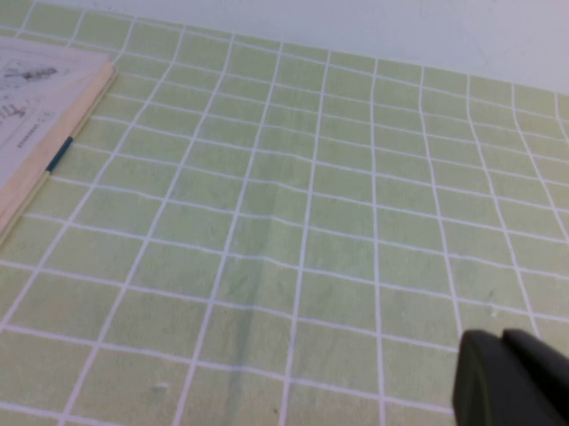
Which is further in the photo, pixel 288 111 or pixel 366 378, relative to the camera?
pixel 288 111

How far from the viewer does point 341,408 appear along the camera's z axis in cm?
25.9

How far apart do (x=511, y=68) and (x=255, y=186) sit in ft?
1.087

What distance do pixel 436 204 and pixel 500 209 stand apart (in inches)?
1.98

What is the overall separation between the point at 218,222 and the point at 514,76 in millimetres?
381

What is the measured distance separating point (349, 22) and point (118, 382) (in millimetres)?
410

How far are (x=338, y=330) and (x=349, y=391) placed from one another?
0.037 metres

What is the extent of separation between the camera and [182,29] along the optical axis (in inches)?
20.73

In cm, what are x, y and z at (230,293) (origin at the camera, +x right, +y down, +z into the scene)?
(-2.9, 3.8, 30.1)

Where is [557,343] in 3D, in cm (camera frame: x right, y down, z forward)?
(15.9, 6.8, 31.3)

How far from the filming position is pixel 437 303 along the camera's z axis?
32.2 centimetres

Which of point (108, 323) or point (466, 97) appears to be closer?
point (108, 323)

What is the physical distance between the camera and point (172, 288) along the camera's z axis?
0.297 metres

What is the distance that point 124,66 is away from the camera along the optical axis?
0.470 meters

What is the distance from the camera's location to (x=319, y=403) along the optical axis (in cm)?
25.9

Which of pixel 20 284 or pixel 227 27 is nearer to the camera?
pixel 20 284

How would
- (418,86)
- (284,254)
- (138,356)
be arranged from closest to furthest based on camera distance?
(138,356)
(284,254)
(418,86)

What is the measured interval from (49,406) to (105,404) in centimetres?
2.3

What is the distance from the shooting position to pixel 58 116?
1.217 feet

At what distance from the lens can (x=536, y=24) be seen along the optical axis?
51.8cm

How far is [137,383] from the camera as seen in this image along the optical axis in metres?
0.252

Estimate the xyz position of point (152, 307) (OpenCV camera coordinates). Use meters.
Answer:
(-0.069, 0.044, 0.285)

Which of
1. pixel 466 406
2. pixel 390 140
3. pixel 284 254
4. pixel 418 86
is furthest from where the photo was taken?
pixel 418 86
